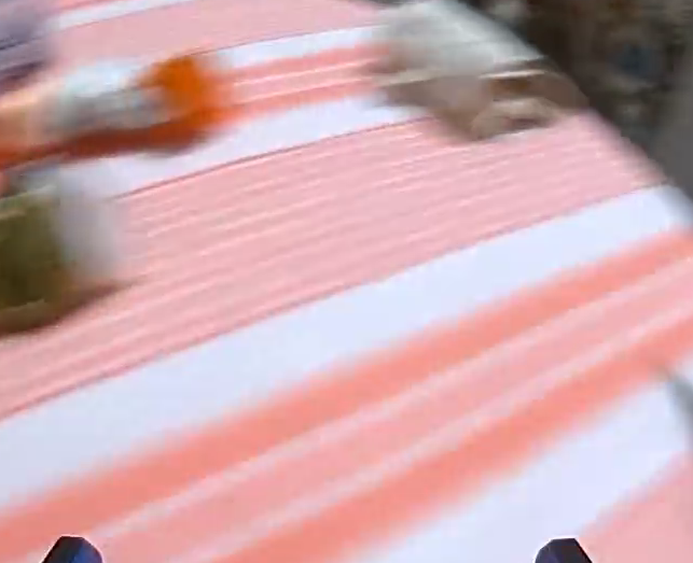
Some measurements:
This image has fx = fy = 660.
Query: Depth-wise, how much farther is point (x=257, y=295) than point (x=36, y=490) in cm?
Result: Approx. 6.4 cm
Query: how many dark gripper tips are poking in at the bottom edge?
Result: two of them
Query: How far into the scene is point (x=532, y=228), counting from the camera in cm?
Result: Approx. 26.5 cm
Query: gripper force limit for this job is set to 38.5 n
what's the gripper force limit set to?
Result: 38.5 n
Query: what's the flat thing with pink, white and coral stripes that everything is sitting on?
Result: it's a striped cloth spread out like a tablecloth.
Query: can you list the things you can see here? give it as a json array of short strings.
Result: ["striped cloth", "blurry orange and white object", "blurry green and white object", "blurry white and brown object", "dark gripper tips"]
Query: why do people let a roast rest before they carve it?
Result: resting helps the meat hold on to its juices when it's cut.
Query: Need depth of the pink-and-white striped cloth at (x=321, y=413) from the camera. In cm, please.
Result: Approx. 18.5 cm
